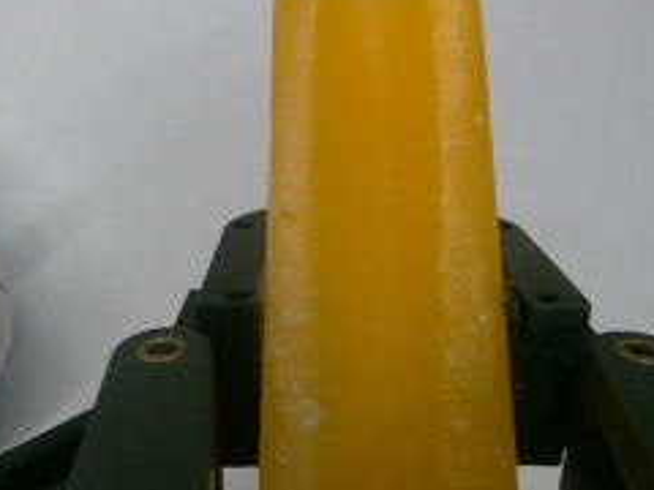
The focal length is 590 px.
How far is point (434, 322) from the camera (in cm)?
7.9
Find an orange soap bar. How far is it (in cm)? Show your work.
Location: (388, 428)
Edge pixels: (265, 280), (500, 280)
Apparent span = 500 - 265 = 235 px
Physical span: about 3.2 cm
Distance = focal length * physical span / apparent span = 590 * 3.2 / 235 = 8.0 cm
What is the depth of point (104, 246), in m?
0.24
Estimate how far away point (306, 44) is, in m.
0.09
